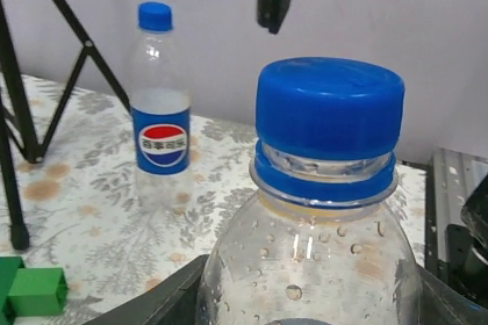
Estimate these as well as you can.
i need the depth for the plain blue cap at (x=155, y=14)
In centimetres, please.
40.5 cm

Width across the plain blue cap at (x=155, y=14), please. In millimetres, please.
28 mm

